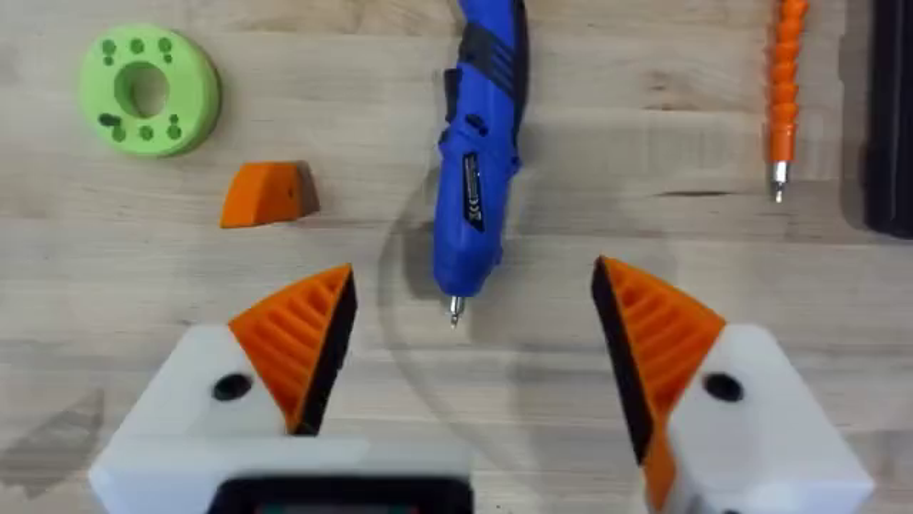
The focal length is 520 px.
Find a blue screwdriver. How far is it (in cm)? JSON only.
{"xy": [487, 84], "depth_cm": 33.2}
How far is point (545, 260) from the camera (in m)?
0.384
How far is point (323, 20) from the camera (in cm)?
36.6
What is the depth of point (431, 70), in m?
0.369
